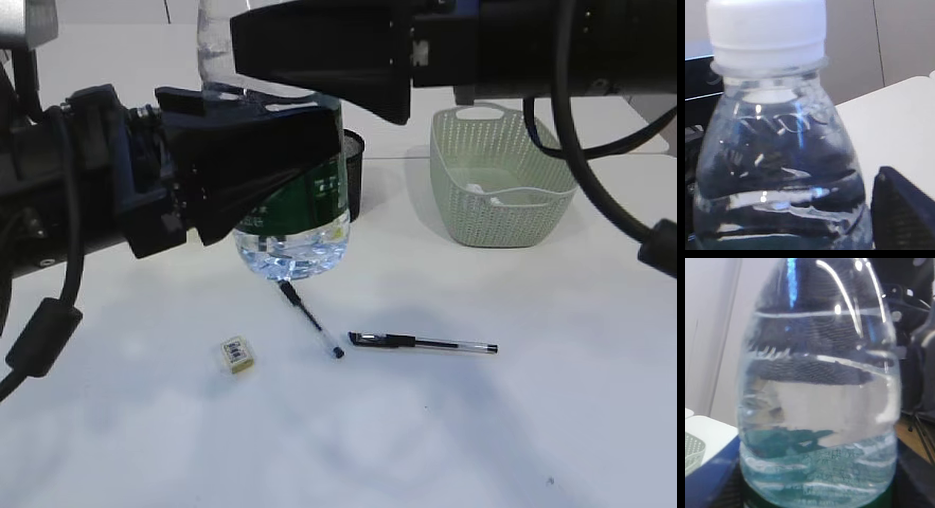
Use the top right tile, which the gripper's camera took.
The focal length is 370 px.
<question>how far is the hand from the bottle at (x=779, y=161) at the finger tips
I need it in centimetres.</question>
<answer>Approximately 1.9 cm</answer>
